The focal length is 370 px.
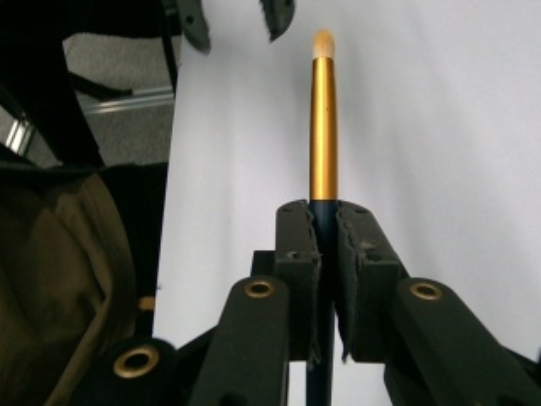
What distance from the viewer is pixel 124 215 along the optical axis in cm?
38.3

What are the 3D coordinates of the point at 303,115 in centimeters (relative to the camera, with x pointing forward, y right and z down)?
(28.2, 2.6, -6.7)

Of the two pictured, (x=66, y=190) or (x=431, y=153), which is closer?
(x=431, y=153)

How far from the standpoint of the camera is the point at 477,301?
0.194 metres

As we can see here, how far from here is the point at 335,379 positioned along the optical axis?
0.186 meters

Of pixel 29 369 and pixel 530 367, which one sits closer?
pixel 530 367

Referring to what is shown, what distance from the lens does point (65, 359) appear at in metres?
0.282

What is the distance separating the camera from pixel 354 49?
31.2cm

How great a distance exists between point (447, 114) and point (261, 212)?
15.4cm

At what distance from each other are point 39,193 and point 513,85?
431 mm

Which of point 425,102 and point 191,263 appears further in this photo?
point 425,102

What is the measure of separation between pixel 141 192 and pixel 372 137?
279 millimetres

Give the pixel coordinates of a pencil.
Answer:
(323, 119)

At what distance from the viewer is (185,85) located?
1.045 feet

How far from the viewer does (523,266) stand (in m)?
0.200

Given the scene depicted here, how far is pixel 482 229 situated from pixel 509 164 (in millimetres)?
54

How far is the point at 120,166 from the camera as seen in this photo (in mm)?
464

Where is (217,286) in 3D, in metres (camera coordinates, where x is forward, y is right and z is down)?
(0.222, -0.032, 0.050)
